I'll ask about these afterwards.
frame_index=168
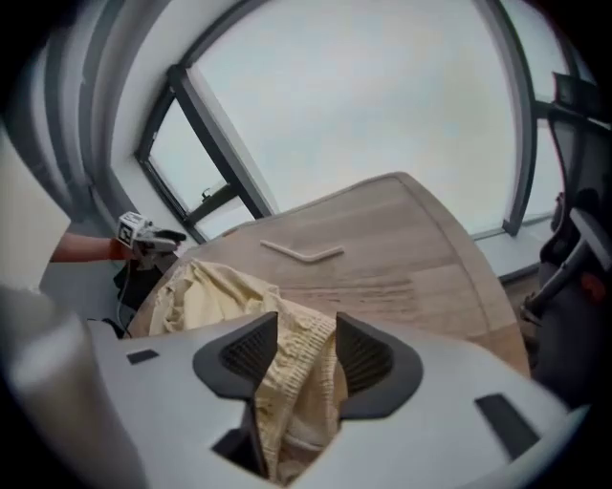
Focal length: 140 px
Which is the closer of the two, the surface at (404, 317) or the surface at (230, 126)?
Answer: the surface at (404, 317)
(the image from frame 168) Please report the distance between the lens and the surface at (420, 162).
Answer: 53.7 centimeters
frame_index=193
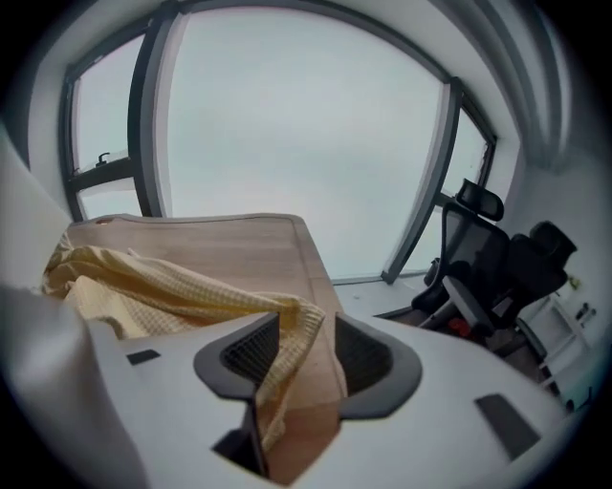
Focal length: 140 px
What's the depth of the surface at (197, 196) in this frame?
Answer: 61.1 centimeters
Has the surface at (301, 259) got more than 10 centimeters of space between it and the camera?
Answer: yep
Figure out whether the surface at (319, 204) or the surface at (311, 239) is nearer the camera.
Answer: the surface at (311, 239)
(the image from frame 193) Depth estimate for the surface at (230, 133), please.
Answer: 50.0 centimeters
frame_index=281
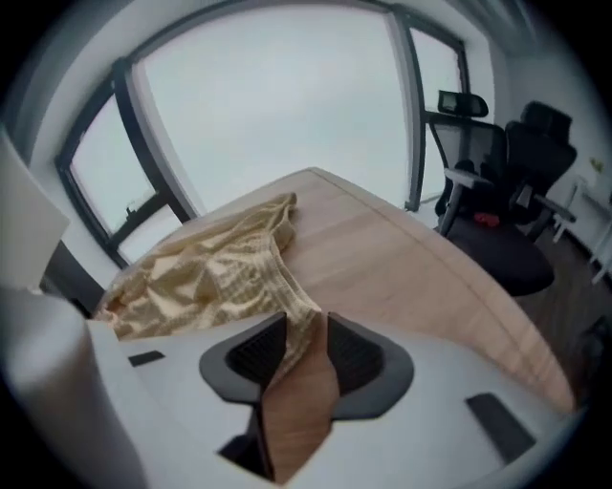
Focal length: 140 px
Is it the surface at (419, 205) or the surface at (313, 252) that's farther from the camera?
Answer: the surface at (419, 205)
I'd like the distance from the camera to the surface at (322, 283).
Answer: 13.7 centimeters
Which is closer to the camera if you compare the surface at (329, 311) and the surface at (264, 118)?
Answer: the surface at (329, 311)
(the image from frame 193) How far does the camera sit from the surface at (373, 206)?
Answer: 84.1 centimeters
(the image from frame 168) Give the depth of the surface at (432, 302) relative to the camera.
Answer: 10.1 centimeters
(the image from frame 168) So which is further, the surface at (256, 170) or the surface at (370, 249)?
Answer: the surface at (256, 170)
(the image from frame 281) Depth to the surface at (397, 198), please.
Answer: 114.3 centimeters
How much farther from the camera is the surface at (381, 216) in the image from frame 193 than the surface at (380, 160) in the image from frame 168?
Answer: 30.3 centimeters
